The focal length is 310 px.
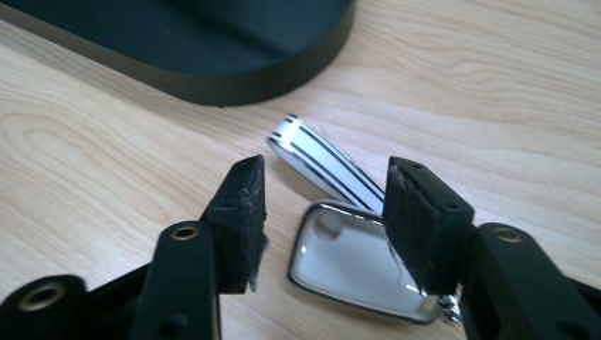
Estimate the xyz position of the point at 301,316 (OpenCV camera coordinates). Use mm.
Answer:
(1, 65, 137)

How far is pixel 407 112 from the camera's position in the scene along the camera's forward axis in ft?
0.556

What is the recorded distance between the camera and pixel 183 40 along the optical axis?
0.624ft

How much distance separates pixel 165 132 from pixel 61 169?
0.058m

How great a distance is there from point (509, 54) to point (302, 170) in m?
0.143

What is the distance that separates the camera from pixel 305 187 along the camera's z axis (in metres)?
0.157

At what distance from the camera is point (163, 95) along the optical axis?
0.587ft

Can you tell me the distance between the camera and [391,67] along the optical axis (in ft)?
0.590

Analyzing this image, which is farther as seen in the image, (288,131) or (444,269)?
(288,131)

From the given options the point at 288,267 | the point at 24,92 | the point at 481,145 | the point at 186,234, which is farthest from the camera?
the point at 24,92

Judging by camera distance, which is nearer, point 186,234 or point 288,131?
point 186,234

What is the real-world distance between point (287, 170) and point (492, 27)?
0.508ft

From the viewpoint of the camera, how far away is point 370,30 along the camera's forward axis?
189 mm

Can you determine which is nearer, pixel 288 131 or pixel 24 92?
pixel 288 131

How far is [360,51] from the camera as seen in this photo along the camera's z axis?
18.4 centimetres

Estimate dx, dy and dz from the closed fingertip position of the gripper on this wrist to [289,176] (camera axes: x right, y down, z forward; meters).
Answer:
(-0.014, -0.003, 0.047)

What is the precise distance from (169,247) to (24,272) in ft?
0.454

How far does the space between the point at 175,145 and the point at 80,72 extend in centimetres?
8.3

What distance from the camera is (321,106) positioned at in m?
0.173

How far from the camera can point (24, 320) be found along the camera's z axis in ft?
0.163

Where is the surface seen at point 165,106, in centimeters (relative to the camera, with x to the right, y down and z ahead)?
(-7.7, -3.6, 17.6)

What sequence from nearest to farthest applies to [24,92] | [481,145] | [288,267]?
1. [288,267]
2. [481,145]
3. [24,92]

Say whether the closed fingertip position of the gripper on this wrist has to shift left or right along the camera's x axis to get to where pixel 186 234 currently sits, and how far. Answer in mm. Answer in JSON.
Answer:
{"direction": "left", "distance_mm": 35}

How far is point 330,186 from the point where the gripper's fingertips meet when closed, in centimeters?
3.1

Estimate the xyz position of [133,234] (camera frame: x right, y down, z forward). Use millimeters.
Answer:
(-82, 32, 152)

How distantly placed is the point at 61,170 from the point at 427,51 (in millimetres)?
217

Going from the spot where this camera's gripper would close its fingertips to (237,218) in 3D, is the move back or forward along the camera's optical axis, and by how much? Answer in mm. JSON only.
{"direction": "back", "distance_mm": 39}
